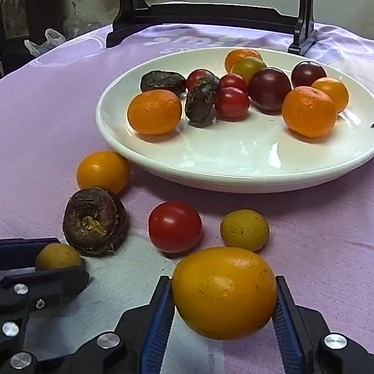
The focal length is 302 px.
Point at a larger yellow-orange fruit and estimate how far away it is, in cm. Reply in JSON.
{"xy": [224, 291], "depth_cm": 9.6}
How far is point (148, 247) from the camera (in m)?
0.180
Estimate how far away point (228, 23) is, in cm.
43.9
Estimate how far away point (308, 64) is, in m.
0.281
